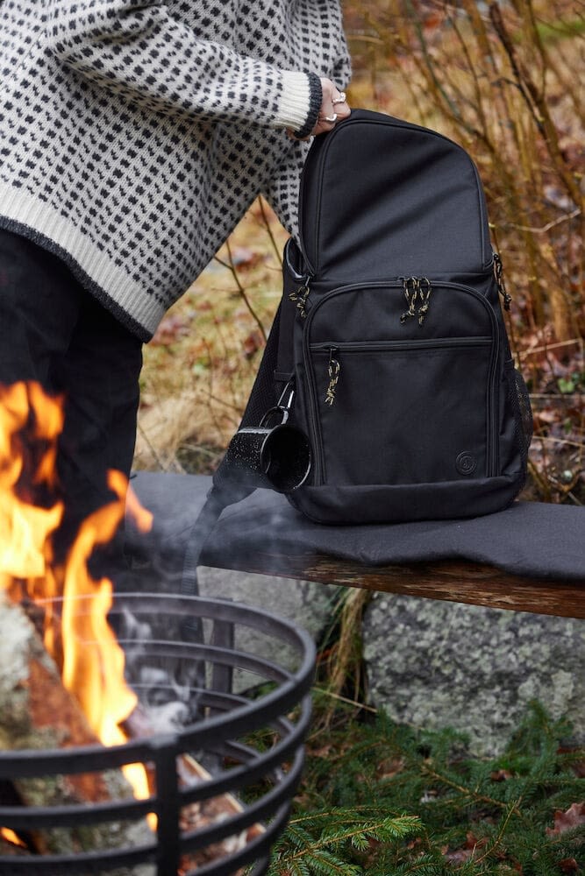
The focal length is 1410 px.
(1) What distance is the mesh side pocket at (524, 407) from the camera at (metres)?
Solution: Its depth is about 1.713 m.
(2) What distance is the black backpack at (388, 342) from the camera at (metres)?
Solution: Its depth is about 1.619 m.
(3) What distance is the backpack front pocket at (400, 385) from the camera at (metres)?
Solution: Its depth is about 1.619 m.
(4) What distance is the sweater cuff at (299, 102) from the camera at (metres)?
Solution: Its depth is about 1.595 m.
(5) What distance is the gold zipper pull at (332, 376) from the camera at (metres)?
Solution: Its depth is about 1.626 m.
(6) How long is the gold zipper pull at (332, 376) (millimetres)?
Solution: Looks like 69 mm.
